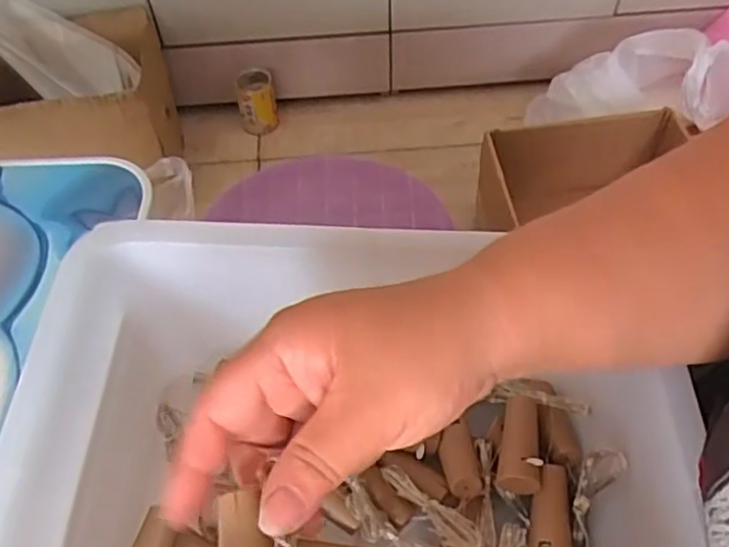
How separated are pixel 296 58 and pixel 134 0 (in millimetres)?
271

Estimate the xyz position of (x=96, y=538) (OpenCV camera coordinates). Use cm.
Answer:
(-13.6, 13.5, 34.2)

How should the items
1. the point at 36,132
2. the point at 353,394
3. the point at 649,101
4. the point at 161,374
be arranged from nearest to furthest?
the point at 353,394
the point at 161,374
the point at 36,132
the point at 649,101

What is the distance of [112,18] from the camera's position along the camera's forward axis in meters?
1.044

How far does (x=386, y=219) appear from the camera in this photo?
2.415ft

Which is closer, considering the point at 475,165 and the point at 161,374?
the point at 161,374

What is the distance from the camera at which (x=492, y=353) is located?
0.241 meters

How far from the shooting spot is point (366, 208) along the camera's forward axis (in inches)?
29.37

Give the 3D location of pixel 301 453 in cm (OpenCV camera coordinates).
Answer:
(-2.2, 6.2, 23.3)

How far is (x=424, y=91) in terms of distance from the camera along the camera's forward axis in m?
1.240

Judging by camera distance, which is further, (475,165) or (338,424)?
(475,165)

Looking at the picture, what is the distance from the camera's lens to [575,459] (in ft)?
1.164

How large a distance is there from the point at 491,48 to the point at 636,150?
0.322m

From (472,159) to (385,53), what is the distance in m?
0.237

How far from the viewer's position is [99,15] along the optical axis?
103.7 cm

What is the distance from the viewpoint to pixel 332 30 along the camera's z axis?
112.0 cm

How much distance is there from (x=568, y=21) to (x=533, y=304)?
105.4 centimetres

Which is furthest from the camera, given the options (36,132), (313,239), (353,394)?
(36,132)

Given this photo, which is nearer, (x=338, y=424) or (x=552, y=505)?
(x=338, y=424)

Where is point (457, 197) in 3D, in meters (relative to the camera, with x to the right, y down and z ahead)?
(0.153, -0.125, 1.112)

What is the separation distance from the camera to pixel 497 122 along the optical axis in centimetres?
123.2

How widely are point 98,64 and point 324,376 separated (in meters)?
0.952

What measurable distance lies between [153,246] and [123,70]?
809 mm
